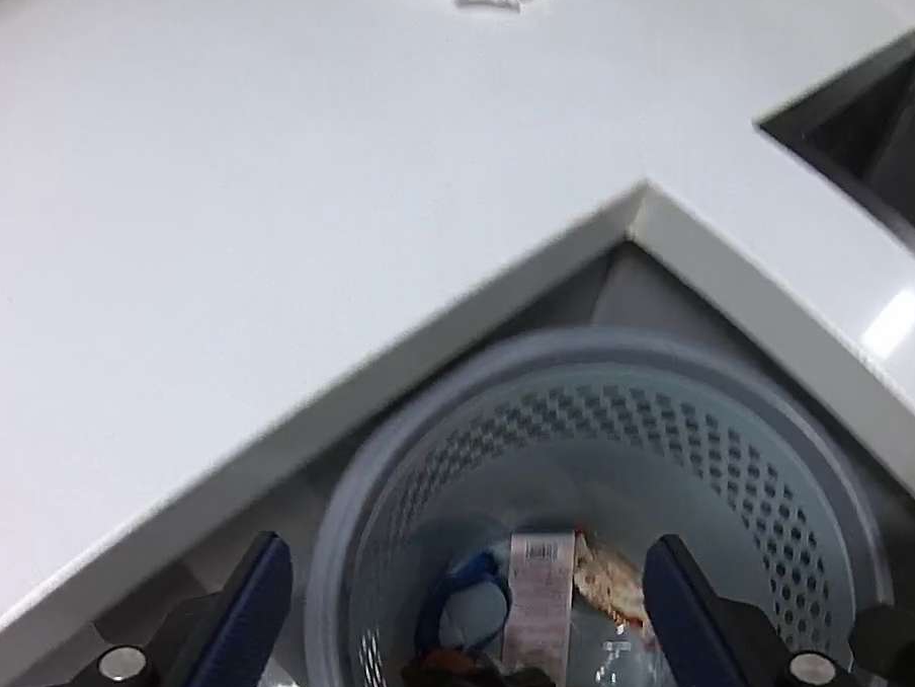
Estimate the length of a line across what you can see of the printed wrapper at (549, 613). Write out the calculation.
True size ≈ 4.7 cm
Edge pixels: (510, 611), (571, 615)
Size in pixels = √((571 - 510)² + (615 - 611)²) = 61 px
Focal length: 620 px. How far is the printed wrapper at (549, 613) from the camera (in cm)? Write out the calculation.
Depth = focal length × true size / size in pixels = 620 × 4.7 / 61 = 47.8 cm
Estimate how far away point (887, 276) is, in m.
0.24
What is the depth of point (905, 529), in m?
0.25
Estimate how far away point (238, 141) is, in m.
0.26
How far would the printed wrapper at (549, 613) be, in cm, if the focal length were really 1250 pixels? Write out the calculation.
Depth = focal length × true size / size in pixels = 1250 × 4.7 / 61 = 96.3 cm
